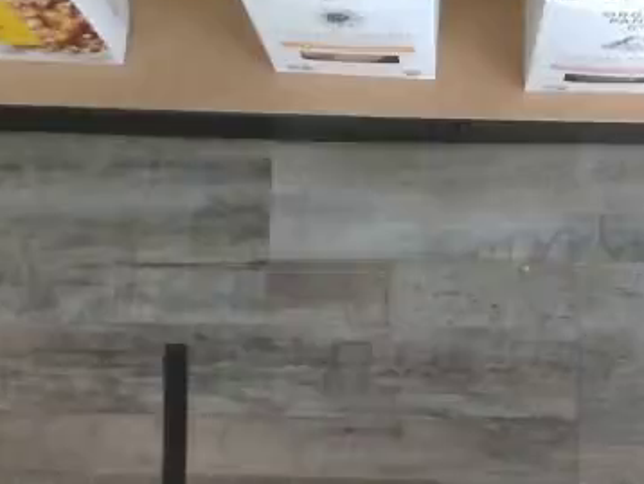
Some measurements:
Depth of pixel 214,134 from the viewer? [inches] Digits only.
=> 35.1
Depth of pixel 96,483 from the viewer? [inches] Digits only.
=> 33.6
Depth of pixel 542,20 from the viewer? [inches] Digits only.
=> 25.9
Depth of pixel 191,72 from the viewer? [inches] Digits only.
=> 32.6
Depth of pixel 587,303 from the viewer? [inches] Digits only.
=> 32.9
